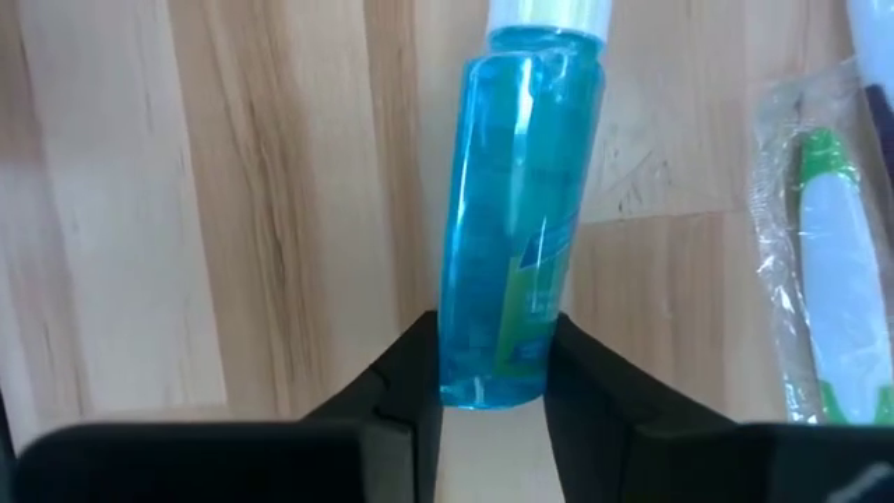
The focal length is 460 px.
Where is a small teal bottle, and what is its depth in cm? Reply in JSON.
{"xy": [535, 83], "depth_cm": 7.4}
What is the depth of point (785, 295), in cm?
10.3
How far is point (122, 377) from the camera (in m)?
0.100
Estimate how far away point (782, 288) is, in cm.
10.3
